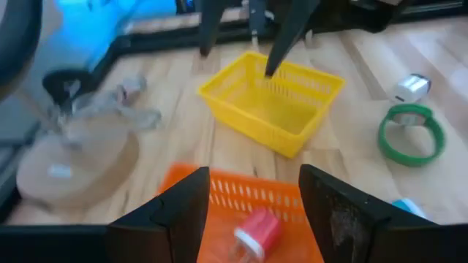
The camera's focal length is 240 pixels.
Q: If a curtain were drawn across the photo starting from the left edge, would the watch seen at (408, 114) be hidden before the centre is?
A. yes
B. no
A: B
Q: Which side of the red-and-white plug-in charger block seen at (257, 233) needs a block so the watch seen at (408, 114) can't slide sideways into it, right or left, from the camera's view?
A. left
B. right
A: B
